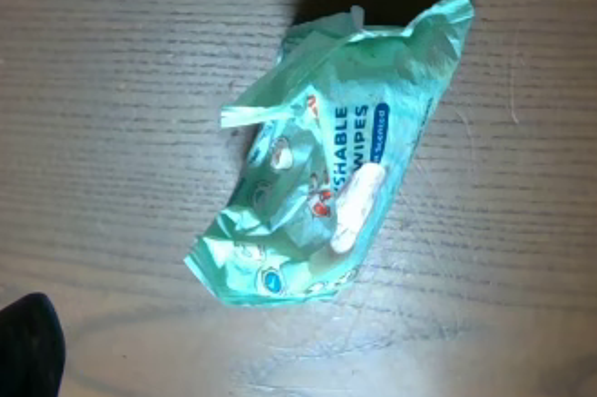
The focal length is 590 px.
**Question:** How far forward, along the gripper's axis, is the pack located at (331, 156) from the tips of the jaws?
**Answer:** 0.068 meters.

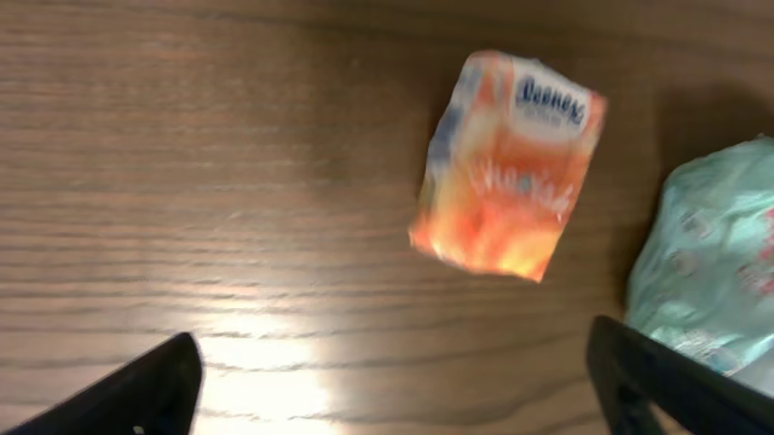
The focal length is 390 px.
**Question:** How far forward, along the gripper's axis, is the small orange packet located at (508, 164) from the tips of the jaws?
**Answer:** 0.060 meters.

